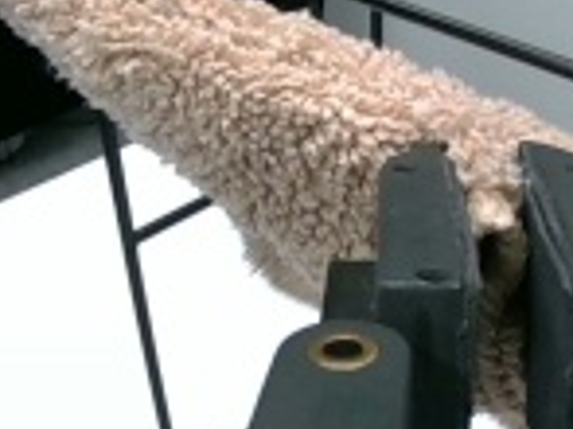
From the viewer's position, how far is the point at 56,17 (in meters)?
0.169

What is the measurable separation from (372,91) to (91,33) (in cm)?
6.4

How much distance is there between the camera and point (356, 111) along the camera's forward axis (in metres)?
0.114

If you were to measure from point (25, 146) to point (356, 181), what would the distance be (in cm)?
174.6

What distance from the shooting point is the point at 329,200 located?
0.116 m

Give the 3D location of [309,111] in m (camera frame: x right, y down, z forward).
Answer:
(0.004, -0.014, 0.117)

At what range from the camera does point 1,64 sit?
1623 mm

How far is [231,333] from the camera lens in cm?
49.5

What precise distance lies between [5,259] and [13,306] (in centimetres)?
4.7

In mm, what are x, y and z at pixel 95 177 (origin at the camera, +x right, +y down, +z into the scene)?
(-133, -27, 628)

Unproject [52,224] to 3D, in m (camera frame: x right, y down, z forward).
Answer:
(-0.151, 0.005, 0.587)

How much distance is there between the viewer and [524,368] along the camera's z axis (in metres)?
0.091

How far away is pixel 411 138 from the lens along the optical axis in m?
0.106

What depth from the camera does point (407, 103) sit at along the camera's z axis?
11.3cm

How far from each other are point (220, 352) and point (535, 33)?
123.9 centimetres

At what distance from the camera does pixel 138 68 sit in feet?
0.492

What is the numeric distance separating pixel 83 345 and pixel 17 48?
1.255m
